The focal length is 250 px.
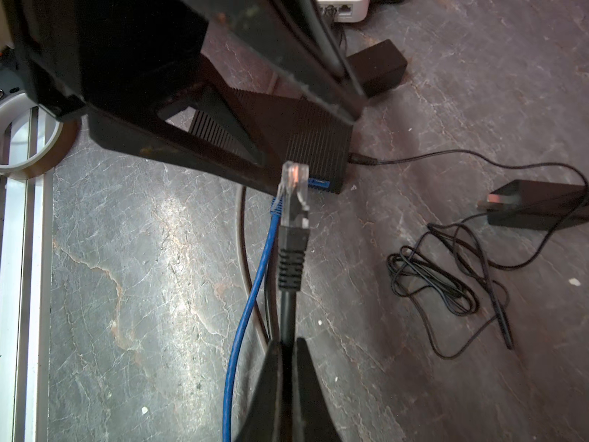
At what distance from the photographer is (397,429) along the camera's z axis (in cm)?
18.4

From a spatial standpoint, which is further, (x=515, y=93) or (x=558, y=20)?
(x=558, y=20)

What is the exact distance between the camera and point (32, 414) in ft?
0.613

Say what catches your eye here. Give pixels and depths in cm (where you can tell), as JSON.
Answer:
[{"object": "clear plug", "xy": [293, 195]}, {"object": "black cable", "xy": [287, 306]}, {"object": "black switch", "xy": [300, 141], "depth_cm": 20.9}]

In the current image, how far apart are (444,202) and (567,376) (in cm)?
14.0

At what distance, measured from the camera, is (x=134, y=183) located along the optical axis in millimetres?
235

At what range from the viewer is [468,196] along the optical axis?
8.95 inches

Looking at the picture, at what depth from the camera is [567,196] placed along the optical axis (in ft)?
0.617

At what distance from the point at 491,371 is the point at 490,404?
0.068 feet

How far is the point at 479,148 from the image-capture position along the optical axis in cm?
23.8

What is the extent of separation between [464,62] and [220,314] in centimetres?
33.4

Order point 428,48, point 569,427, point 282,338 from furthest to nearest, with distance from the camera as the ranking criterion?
point 428,48
point 569,427
point 282,338

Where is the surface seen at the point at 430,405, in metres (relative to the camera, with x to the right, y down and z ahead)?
(0.097, 0.124, 0.188)

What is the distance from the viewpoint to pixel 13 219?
0.745ft

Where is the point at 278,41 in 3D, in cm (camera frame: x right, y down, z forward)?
(-0.5, -4.5, 6.6)

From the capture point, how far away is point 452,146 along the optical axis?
0.785 ft

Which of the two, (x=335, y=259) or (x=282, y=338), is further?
(x=335, y=259)

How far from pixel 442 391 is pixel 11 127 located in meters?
0.474
